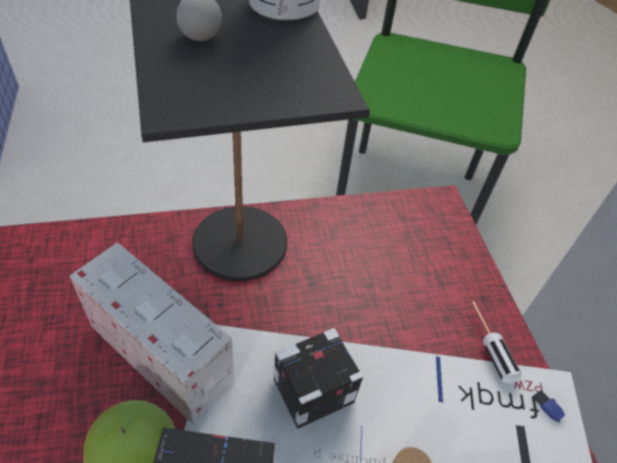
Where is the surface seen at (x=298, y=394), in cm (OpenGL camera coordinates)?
(-0.9, -14.9, -49.6)

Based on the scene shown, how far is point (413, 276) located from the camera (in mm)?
672

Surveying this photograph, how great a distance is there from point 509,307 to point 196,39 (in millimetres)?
461

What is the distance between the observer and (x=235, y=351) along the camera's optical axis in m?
0.586

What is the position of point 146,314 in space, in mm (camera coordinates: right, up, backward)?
(-150, -77, -496)

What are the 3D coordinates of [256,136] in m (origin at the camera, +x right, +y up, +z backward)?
(-0.191, 0.349, -1.989)

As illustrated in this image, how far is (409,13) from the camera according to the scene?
266.2 cm

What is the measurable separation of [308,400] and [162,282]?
17.8 centimetres

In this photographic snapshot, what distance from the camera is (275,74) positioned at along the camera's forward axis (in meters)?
0.437

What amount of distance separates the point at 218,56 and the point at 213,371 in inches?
10.98

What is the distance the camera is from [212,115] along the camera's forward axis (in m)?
0.398

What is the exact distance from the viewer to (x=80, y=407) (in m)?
0.533

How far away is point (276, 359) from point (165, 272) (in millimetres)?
201

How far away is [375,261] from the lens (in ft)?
2.240

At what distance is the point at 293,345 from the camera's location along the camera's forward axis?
0.527 meters

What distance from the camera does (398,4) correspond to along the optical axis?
2716mm

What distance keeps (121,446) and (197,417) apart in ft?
0.321

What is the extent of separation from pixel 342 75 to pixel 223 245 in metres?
0.301
